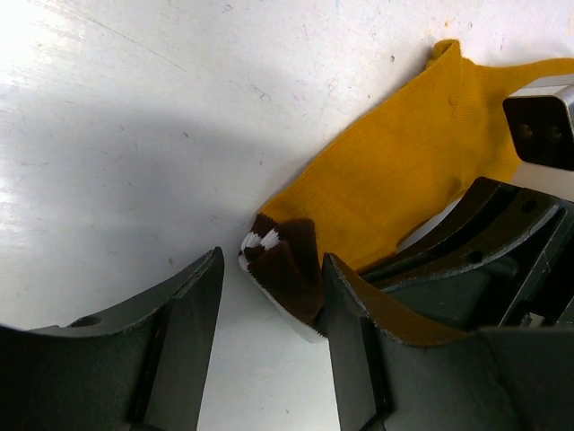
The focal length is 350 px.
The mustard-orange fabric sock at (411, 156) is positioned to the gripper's right.
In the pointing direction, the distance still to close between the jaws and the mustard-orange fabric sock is 0.07 m.
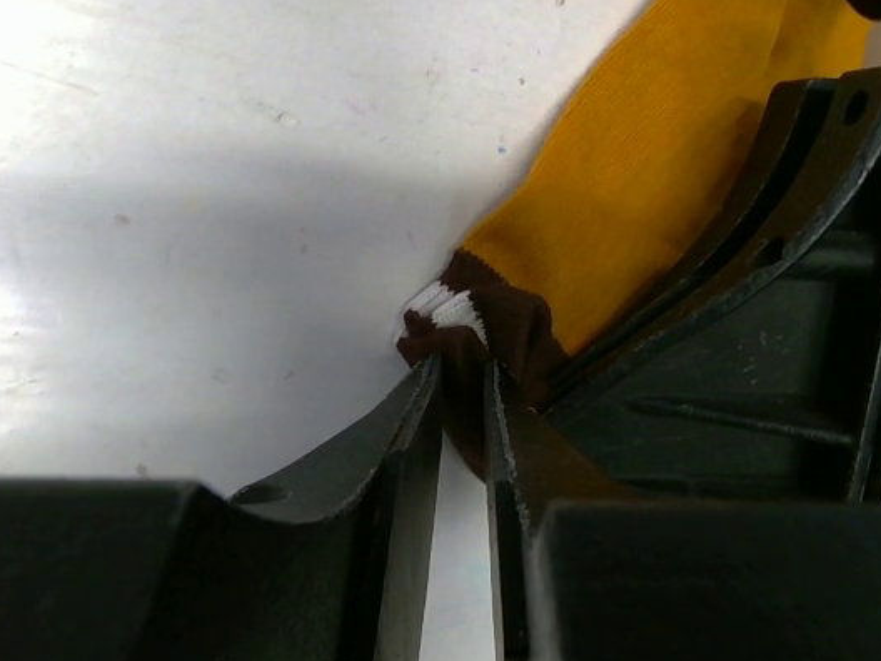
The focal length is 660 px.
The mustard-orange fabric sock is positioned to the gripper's right.
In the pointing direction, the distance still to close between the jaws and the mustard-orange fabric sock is 0.06 m.
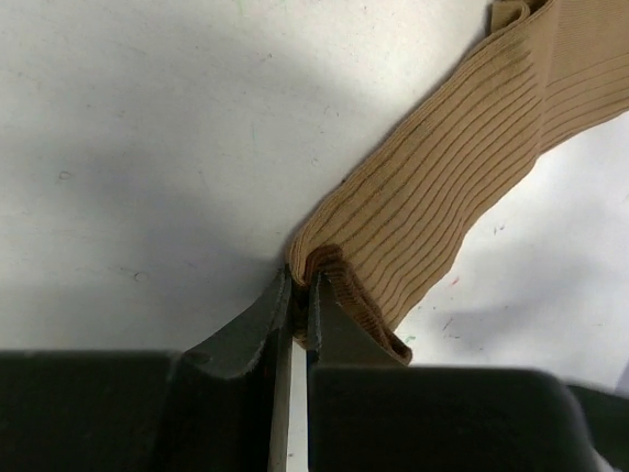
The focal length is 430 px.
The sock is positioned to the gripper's right.
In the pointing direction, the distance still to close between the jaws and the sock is 0.13 m.
